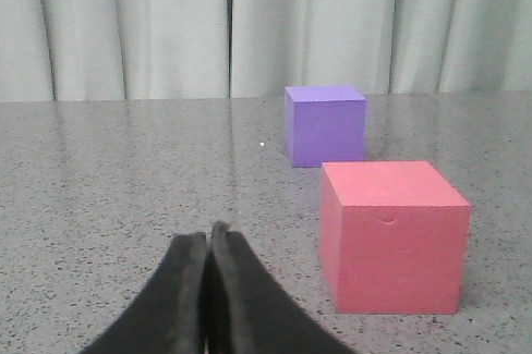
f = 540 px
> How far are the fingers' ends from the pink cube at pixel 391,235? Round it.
17 centimeters
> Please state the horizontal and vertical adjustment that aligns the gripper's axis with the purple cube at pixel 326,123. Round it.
right by 11 centimeters / down by 7 centimeters
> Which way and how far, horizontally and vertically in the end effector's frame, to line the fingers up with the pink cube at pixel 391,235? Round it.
right by 9 centimeters / down by 6 centimeters
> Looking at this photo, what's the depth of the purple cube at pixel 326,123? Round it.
45 centimeters
